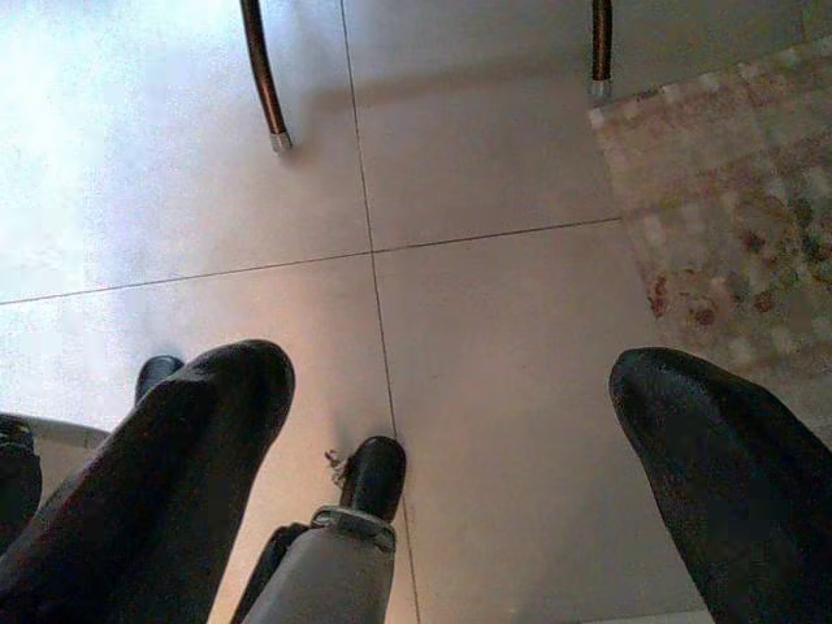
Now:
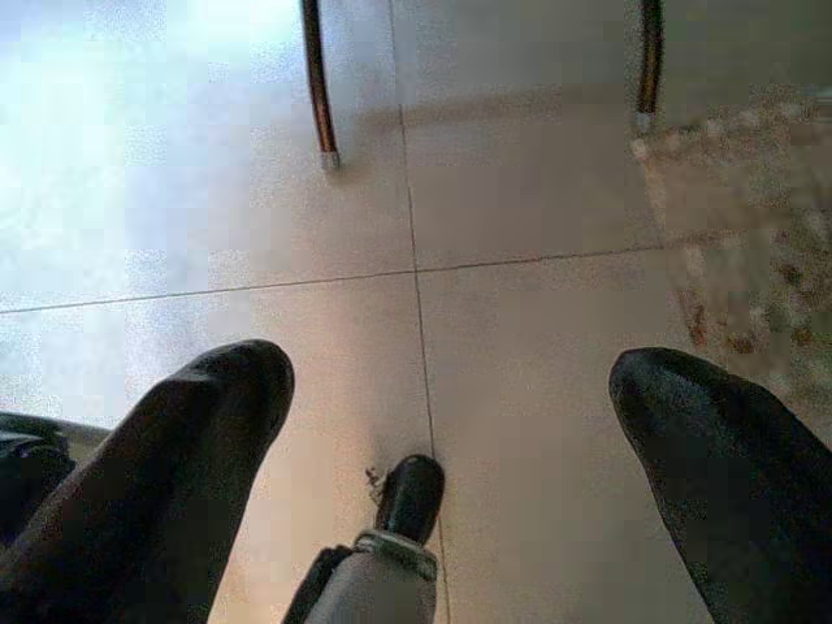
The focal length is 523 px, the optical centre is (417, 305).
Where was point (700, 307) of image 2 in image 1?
[660, 278]
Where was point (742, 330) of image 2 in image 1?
[704, 300]
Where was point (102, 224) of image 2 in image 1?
[53, 216]
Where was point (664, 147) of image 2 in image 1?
[621, 115]
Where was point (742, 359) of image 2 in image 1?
[704, 330]
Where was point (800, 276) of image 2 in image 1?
[760, 242]
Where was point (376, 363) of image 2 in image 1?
[335, 346]
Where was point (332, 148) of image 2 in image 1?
[281, 130]
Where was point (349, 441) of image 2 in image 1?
[310, 425]
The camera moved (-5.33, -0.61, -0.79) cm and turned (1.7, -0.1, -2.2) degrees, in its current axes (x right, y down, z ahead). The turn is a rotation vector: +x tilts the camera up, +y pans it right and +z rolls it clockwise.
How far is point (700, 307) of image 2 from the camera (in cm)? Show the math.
Match in image 1: (660, 278)
Lens distortion: small
Corrected for the turn = (660, 278) rotated by (-1.7, 0.1, 2.2) degrees = (661, 303)
Parallax in x = 661 − 700 = -39 px
Pixels from centre = 661 − 417 = 244 px
Depth = (focal length × move right − pixels from centre × move ahead) ÷ parallax = (523 × (-5.33) − 244 × (-0.79)) ÷ (-39) = (-2787.59 − (-192.76)) ÷ (-39) = -2594.83 ÷ (-39) = 66.5 cm
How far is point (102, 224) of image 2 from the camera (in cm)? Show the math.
Match in image 1: (53, 216)
Lens distortion: small
Corrected for the turn = (53, 216) rotated by (-1.7, 0.1, 2.2) degrees = (60, 218)
Parallax in x = 60 − 102 = -42 px
Pixels from centre = 60 − 417 = -357 px
Depth = (focal length × move right − pixels from centre × move ahead) ÷ parallax = (523 × (-5.33) − (-357) × (-0.79)) ÷ (-42) = (-2787.59 − 282.03) ÷ (-42) = -3069.62 ÷ (-42) = 73.1 cm
